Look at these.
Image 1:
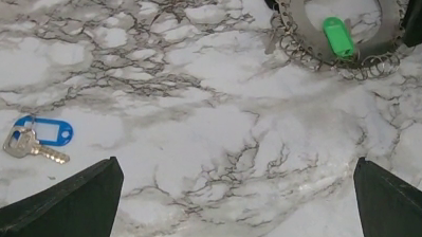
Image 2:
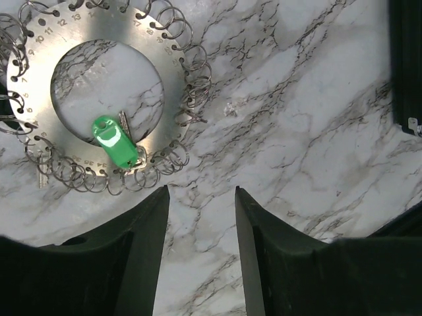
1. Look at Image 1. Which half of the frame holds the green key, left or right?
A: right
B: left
A: right
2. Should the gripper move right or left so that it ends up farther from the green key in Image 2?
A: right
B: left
A: right
